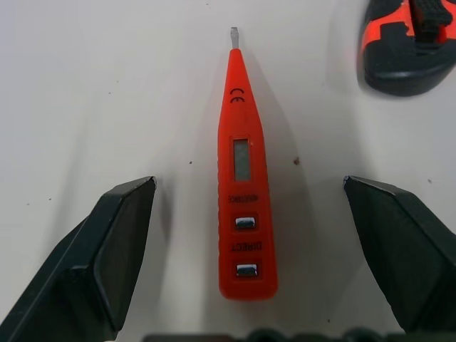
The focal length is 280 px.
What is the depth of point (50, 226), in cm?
10.6
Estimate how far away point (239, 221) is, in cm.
8.2
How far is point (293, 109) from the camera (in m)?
0.112
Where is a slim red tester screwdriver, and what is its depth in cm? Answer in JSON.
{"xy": [241, 187], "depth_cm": 8.6}
